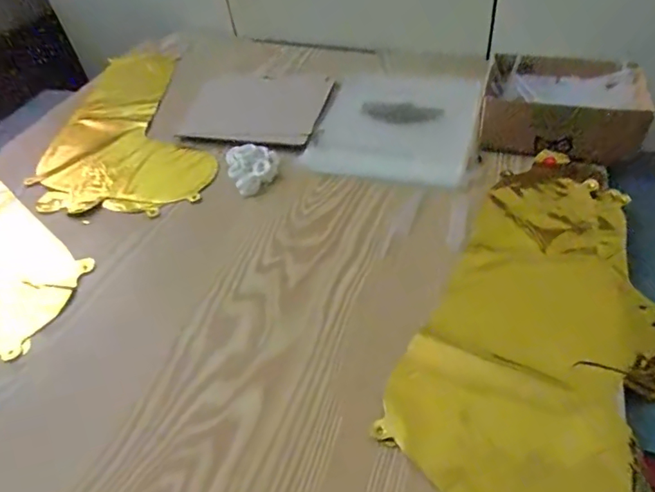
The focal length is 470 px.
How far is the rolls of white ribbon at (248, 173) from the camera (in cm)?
59.3
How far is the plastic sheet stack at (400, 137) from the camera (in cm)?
66.2
